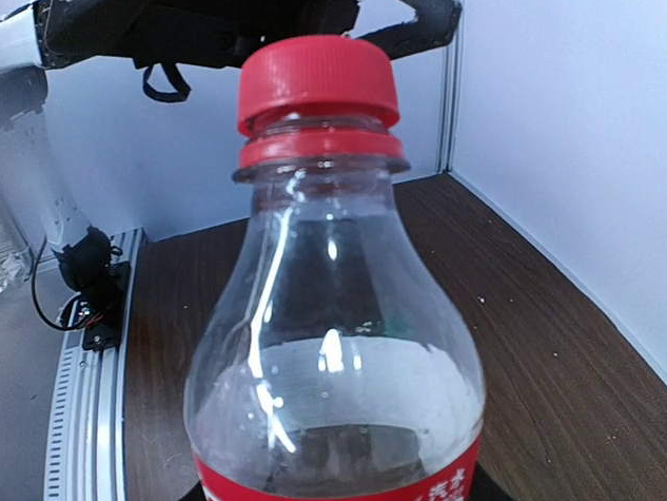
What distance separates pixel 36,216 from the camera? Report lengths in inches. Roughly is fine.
22 inches
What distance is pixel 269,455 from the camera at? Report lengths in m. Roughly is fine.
0.05 metres
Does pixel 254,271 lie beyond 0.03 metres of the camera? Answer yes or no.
yes
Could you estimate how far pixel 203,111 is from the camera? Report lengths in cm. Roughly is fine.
60 centimetres
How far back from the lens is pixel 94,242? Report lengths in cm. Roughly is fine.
44 centimetres
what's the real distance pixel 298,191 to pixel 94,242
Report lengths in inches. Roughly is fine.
20 inches
